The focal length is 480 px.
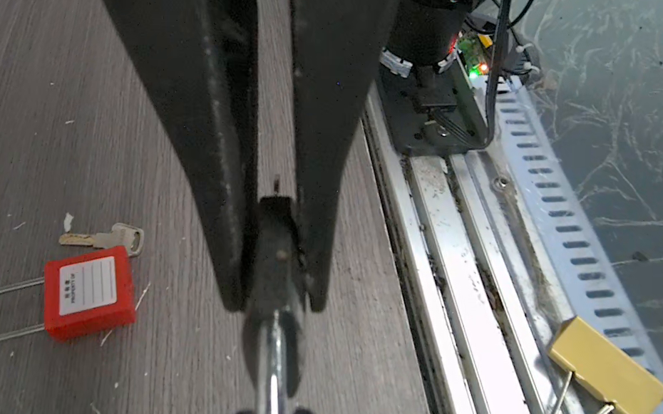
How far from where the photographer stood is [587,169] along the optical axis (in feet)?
1.231

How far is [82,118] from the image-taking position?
336 millimetres

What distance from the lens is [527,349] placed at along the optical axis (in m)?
0.302

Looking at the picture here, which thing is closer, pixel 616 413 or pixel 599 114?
pixel 616 413

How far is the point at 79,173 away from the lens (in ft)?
1.027

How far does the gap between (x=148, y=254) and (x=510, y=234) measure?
237mm

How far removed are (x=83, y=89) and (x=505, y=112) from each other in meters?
0.333

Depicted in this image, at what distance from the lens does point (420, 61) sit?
1.258 feet

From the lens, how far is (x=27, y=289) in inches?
10.62

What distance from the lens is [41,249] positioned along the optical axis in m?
0.283

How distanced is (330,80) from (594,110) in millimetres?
384

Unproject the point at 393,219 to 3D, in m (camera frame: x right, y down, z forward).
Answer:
(0.042, 0.007, 0.353)

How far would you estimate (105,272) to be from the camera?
262 mm

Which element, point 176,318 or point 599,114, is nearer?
point 176,318

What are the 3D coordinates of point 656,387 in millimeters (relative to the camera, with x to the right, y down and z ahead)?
(164, 86, 279)

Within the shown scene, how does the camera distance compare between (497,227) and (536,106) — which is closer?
(497,227)

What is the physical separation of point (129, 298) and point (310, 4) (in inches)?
8.85

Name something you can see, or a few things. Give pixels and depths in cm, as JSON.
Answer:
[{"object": "padlock", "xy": [275, 241], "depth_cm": 10.1}, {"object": "loose key", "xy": [102, 236], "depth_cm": 29.3}, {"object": "yellow binder clip", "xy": [608, 371], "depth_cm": 28.3}]
